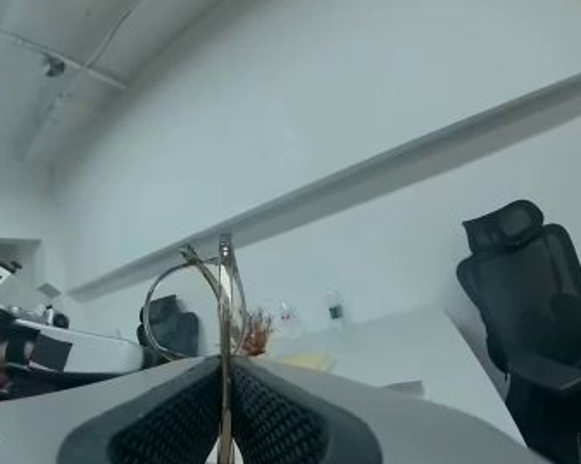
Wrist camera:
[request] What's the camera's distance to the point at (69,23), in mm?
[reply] Its depth is about 1157 mm.
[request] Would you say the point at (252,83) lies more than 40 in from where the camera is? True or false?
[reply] true
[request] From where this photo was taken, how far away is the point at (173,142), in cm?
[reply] Looks like 155.5 cm.
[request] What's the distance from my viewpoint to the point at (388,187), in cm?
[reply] Roughly 127.6 cm.
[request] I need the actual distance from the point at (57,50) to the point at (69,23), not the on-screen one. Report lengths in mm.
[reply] I'd say 272 mm.
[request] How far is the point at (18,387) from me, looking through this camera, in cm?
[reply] Maybe 10.0 cm.
